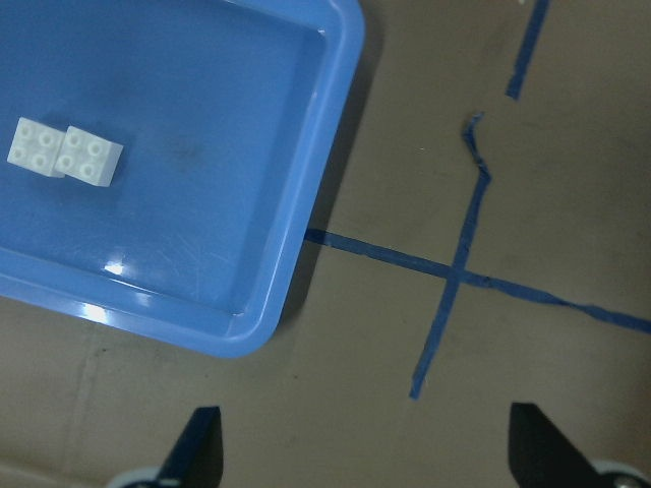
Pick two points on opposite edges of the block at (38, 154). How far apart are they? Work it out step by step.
True size ~ 3.2 cm
Opposite edges: (33, 170), (48, 127)
Apparent size = sqrt((48 - 33)**2 + (170 - 127)**2) = 46 px
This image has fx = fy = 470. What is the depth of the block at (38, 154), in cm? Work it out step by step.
Distance from the camera = focal length * true size / apparent size = 470 * 3.2 / 46 = 32.7 cm
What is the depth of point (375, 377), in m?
0.358
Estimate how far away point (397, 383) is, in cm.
35.8
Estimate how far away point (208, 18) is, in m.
0.334
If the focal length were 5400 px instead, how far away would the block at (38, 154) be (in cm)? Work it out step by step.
Distance from the camera = focal length * true size / apparent size = 5400 * 3.2 / 46 = 375.7 cm
